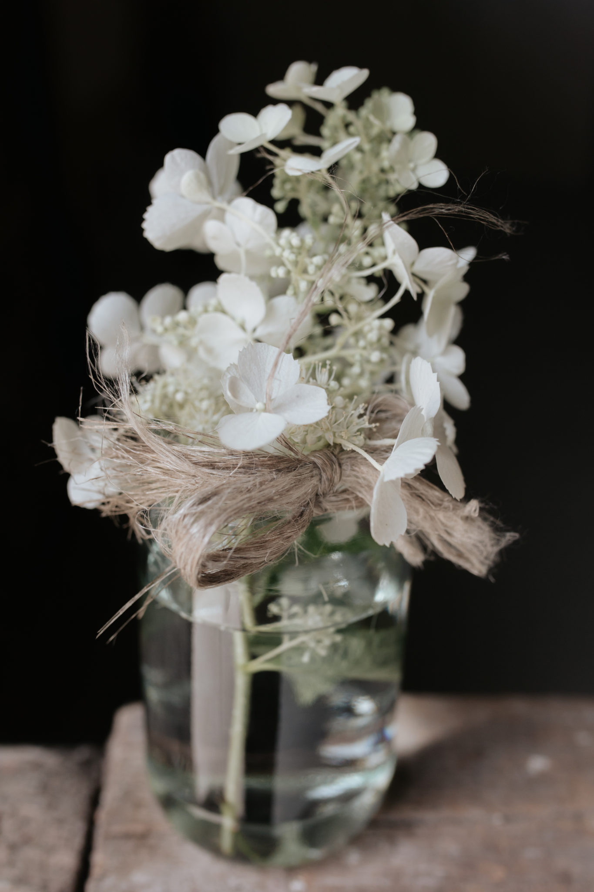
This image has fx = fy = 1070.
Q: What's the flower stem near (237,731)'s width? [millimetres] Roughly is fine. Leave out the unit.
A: 5
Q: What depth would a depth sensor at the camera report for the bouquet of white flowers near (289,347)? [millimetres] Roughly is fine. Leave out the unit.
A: 290
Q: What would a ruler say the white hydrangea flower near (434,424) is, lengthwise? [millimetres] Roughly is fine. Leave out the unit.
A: 39
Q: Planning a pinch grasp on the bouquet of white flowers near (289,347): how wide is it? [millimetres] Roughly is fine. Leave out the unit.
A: 108
